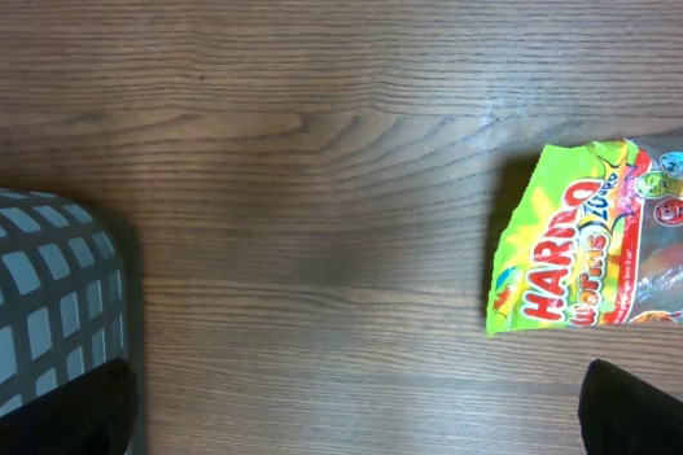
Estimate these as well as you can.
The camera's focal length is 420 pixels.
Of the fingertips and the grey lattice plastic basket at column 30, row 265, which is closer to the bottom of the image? the fingertips
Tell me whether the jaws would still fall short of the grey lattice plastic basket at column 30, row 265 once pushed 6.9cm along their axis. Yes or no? yes
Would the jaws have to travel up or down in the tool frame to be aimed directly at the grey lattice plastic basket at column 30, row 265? down
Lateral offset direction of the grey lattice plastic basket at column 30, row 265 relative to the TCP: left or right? left
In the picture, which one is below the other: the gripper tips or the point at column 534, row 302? the gripper tips
